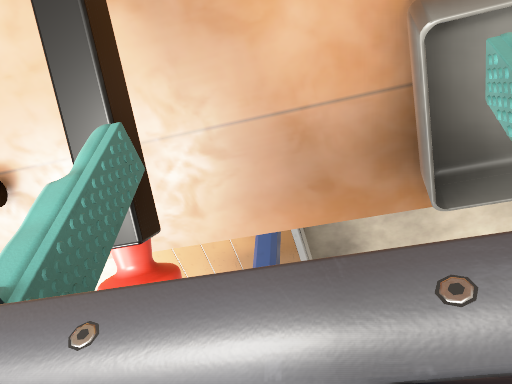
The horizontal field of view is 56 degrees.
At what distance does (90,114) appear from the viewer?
7.40 inches

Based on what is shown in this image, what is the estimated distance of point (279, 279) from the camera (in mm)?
67

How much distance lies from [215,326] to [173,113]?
27.7cm

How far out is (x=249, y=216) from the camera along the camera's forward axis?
38.1cm

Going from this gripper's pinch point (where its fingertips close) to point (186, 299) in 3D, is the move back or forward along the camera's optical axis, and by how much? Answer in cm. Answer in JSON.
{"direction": "back", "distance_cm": 8.2}

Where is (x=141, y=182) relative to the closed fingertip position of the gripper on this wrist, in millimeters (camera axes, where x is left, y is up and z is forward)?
(60, -21, 52)

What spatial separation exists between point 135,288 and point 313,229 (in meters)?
1.448

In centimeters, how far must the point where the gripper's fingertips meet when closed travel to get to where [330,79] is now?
16.4

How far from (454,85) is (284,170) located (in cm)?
12.5

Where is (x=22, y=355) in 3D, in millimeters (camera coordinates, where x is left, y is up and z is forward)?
(33, -23, 69)

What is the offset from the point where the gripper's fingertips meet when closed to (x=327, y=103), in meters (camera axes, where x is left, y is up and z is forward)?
(-0.034, 0.033, 0.164)

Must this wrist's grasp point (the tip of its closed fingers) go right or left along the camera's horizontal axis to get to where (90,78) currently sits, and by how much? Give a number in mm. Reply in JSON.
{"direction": "left", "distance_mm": 76}

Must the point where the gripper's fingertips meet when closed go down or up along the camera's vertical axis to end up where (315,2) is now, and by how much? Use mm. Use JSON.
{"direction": "up", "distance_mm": 83}

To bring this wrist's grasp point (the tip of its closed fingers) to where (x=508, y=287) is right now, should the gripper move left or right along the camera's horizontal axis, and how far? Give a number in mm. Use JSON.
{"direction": "right", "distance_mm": 17}

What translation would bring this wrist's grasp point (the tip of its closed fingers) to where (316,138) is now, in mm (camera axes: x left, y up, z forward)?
(-29, 12, 181)

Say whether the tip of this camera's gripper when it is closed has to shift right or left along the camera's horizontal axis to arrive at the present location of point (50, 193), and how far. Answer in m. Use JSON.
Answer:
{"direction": "left", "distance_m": 0.068}

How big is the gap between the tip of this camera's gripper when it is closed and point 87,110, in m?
0.087

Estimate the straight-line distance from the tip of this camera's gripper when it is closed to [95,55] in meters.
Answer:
0.086

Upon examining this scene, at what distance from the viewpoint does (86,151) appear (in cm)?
14.4

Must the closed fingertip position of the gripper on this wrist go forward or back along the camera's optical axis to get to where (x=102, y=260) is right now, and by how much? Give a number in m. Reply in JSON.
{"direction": "back", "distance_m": 0.018}
